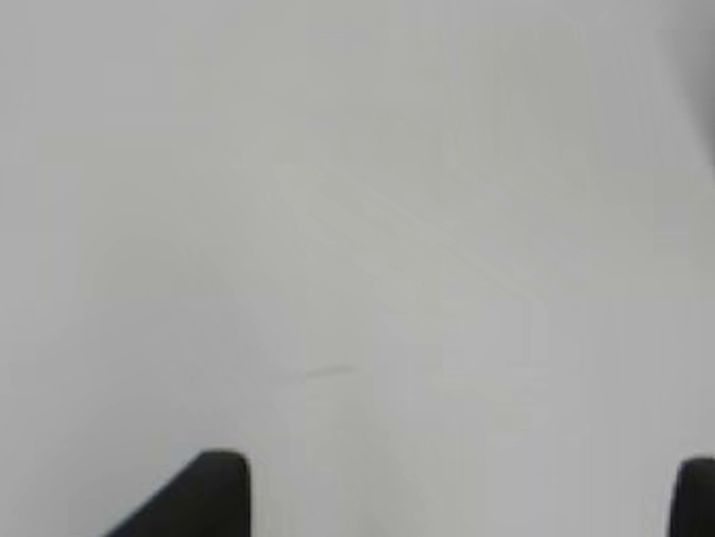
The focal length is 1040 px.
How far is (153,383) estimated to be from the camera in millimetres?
422

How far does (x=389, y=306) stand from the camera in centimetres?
44.0

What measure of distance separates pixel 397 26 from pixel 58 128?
7.23 inches

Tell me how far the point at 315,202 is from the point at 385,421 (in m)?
0.121

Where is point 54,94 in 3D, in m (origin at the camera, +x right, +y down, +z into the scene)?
(-0.153, -0.088, 0.542)

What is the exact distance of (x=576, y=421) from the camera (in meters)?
0.398

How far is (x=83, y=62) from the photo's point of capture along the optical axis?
0.557 metres

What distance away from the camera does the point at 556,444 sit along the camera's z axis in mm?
392

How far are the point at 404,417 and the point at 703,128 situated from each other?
0.216 m

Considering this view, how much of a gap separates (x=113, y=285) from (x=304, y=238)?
0.272 feet

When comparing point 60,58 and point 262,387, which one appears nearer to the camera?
point 262,387

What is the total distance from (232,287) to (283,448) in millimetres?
83

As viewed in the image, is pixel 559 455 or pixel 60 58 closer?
pixel 559 455

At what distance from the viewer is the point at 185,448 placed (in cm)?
40.2

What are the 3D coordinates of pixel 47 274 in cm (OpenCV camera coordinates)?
(-13.2, 0.2, 46.0)

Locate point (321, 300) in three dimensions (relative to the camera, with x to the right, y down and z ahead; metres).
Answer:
(-0.015, 0.013, 0.444)

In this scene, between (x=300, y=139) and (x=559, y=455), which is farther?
(x=300, y=139)

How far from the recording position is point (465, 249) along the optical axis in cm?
45.7

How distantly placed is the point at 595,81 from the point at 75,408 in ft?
0.967

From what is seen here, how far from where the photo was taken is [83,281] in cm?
45.7

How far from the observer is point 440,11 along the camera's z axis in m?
0.571
